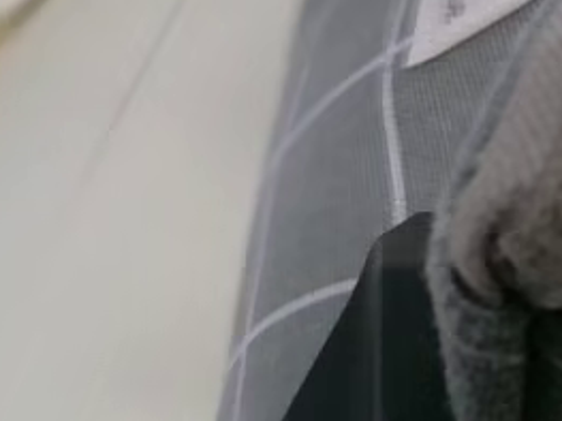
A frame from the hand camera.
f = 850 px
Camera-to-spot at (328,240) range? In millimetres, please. 123
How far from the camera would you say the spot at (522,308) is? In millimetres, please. 61
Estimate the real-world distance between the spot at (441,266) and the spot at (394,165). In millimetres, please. 53
